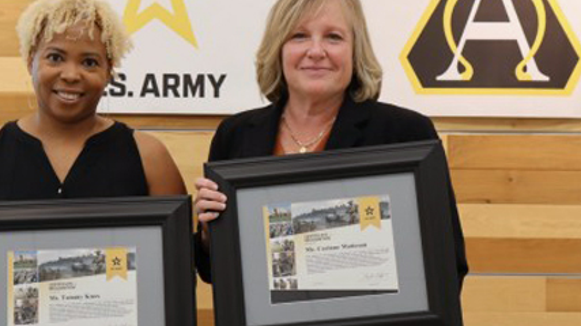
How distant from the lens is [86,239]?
61.6 inches

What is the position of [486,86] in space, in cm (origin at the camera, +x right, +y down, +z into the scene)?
(66, -26, 272)

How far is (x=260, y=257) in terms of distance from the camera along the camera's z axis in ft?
5.08

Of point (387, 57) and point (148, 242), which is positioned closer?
point (148, 242)

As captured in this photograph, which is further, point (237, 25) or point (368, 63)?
point (237, 25)

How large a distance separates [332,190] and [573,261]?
1.56 meters

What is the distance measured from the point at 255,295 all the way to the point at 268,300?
0.03 meters

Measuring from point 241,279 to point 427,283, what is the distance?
0.36 metres

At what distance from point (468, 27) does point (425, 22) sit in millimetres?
151

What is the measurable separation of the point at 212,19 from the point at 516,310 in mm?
1459

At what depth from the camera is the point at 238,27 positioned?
2659mm

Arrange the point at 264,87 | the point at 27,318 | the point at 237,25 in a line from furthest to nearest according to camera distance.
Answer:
the point at 237,25
the point at 264,87
the point at 27,318

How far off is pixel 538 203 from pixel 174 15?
141 centimetres

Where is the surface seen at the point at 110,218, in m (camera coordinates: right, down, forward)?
(-0.36, 0.11, 1.56)

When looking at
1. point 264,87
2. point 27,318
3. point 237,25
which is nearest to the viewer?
point 27,318

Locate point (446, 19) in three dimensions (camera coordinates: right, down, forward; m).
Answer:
(0.53, -0.49, 2.72)

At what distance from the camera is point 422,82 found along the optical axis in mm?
2700

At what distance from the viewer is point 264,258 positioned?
155 centimetres

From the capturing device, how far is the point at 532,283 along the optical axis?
2.79 metres

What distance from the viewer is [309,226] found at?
1.55 m

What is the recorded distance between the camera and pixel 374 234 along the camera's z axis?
1539 millimetres

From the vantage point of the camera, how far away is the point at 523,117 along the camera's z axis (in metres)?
2.75

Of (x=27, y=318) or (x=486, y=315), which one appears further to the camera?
(x=486, y=315)
